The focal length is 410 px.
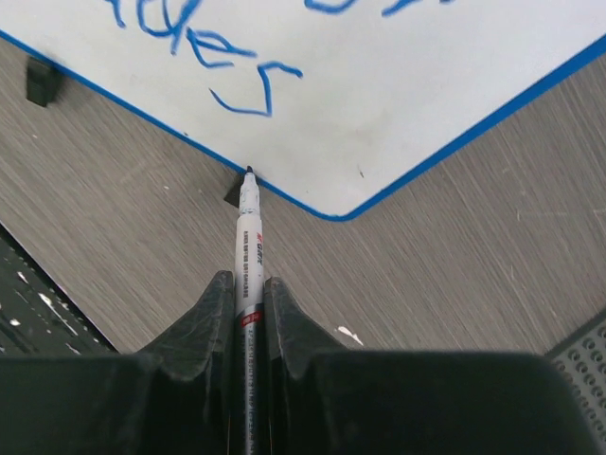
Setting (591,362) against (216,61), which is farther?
(591,362)

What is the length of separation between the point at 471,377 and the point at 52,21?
0.259 metres

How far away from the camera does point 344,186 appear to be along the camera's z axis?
0.255 meters

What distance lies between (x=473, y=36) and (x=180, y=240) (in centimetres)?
21.9

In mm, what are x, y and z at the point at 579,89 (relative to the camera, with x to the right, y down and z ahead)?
(212, -106, 340)

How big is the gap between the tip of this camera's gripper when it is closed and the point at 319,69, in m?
0.105

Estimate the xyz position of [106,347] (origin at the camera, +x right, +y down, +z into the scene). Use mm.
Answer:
(-151, 92, 298)

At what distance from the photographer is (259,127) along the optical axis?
0.233 m

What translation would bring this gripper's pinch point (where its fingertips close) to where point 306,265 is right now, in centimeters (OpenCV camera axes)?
(2.1, 1.0, 17.2)

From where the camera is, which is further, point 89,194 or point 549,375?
point 89,194

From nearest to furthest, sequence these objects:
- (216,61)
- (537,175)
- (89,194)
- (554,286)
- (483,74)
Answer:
(483,74) < (216,61) < (89,194) < (537,175) < (554,286)

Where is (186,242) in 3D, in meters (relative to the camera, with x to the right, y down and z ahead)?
(-0.087, 0.011, 0.296)

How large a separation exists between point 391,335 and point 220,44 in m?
0.262

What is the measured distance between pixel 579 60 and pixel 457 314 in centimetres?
24.3

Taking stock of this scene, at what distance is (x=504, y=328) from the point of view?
1.221ft

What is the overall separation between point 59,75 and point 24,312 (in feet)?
0.558

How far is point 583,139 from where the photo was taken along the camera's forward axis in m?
0.350

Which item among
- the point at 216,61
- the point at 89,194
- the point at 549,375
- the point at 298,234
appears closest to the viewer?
the point at 549,375

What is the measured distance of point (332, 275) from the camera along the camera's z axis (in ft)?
1.072

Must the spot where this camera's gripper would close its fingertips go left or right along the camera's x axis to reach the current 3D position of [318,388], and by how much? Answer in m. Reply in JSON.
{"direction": "right", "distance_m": 0.021}

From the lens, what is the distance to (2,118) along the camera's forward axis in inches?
9.89

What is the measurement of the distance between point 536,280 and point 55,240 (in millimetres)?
387

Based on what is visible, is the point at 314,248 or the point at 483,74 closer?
the point at 483,74

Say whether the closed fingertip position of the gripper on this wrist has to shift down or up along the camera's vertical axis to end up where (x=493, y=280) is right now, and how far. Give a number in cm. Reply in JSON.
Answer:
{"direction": "down", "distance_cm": 2.4}

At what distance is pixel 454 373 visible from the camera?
0.035m

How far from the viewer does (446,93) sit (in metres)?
0.184

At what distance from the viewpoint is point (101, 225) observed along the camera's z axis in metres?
0.279
